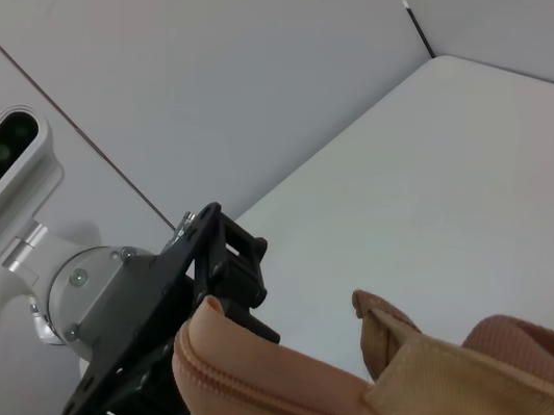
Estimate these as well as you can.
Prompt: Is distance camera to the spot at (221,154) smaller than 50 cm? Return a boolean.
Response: False

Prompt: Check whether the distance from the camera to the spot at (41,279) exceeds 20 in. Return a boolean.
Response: False

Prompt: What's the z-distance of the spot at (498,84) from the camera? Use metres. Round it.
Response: 0.69 m from the camera.

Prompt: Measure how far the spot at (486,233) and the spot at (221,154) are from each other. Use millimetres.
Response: It comes to 367 mm.

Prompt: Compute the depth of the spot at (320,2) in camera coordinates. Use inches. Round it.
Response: Somewhere near 30 in.

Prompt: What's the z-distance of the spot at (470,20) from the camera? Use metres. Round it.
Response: Estimated at 0.71 m.

